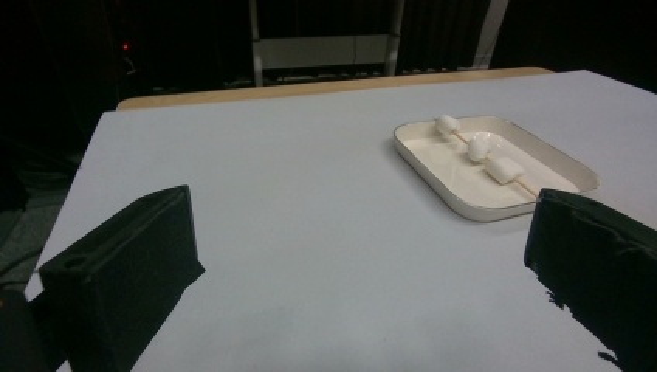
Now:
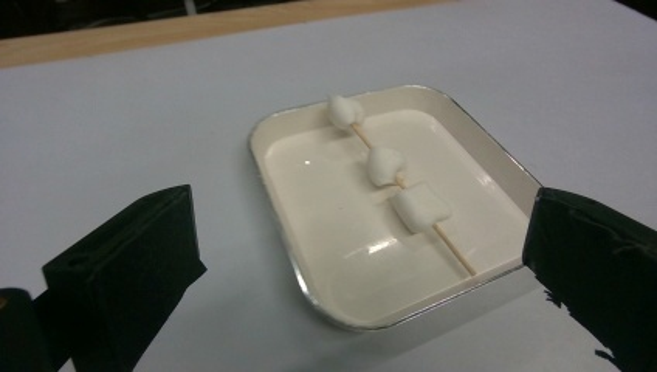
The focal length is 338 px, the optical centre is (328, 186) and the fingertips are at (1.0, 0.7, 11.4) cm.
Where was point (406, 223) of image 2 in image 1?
[497, 179]
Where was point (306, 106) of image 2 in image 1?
[423, 122]
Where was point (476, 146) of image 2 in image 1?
[534, 148]
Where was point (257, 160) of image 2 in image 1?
[403, 143]
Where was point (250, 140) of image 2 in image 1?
[394, 134]
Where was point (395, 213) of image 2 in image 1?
[489, 175]
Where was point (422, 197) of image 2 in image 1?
[506, 162]
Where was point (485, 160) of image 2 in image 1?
[542, 155]
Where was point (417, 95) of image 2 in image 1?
[489, 122]
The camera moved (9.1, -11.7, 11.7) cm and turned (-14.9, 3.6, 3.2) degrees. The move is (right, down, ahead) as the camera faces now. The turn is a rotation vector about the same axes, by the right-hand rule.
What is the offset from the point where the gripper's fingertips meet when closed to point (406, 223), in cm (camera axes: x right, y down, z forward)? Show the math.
Same point in image 1: (497, 179)
Lens distortion: small
With the camera's turn undone = (497, 179) rotated by (14.9, -3.6, -3.2) degrees = (475, 81)
Disparity in y = 81 - 223 = -142 px
Pixels from centre = 81 - 186 = -105 px
Depth = (focal length × move down - pixels from centre × move ahead) / disparity = (338 × (-11.7) - (-105) × 11.7) / (-142) = (-3954.6 - (-1228.5)) / (-142) = -2726.1 / (-142) = 19.2 cm
Right of the camera = (x - centre x) × depth / focal length = (406 - 328) × 19.2 / 338 = 4.4 cm
Down from the camera = (y - centre y) × depth / focal length = (223 - 186) × 19.2 / 338 = 2.1 cm
Offset = (right, down, depth) - fingertips = (4.4, 2.1, 19.2) - (1.0, 0.7, 11.4) = (3.4, 1.4, 7.8) cm
Would closing now pinch that exact spot? no
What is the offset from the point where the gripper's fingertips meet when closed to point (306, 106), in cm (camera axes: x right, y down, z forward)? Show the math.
Same point in image 1: (423, 122)
Lens distortion: small
With the camera's turn undone = (423, 122) rotated by (14.9, -3.6, -3.2) degrees = (401, 21)
Disparity in x = 401 - 306 = 95 px
Pixels from centre = 401 - 328 = 73 px
Depth = (focal length × move right - pixels from centre × move ahead) / disparity = (338 × 9.1 - 73 × 11.7) / 95 = (3075.8 - 854.1) / 95 = 2221.7 / 95 = 23.4 cm
Right of the camera = (x - centre x) × depth / focal length = (306 - 328) × 23.4 / 338 = -1.5 cm
Down from the camera = (y - centre y) × depth / focal length = (106 - 186) × 23.4 / 338 = -5.5 cm
Offset = (right, down, depth) - fingertips = (-1.5, -5.5, 23.4) - (1.0, 0.7, 11.4) = (-2.5, -6.2, 12.0) cm
Would closing now pinch that exact spot? no
